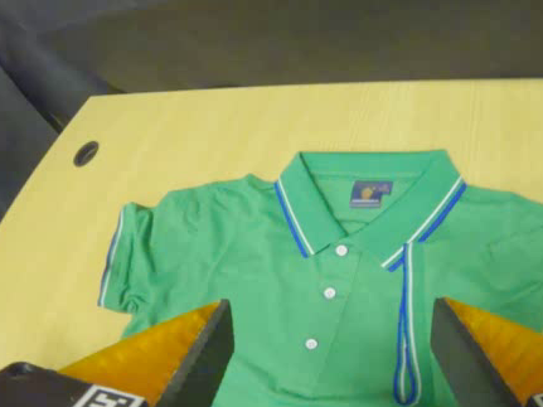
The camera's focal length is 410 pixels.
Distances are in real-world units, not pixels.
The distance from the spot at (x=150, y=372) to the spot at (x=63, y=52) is 71 centimeters.
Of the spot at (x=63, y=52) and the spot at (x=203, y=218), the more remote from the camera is the spot at (x=63, y=52).
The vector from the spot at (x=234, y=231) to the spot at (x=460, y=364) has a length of 30 centimeters.
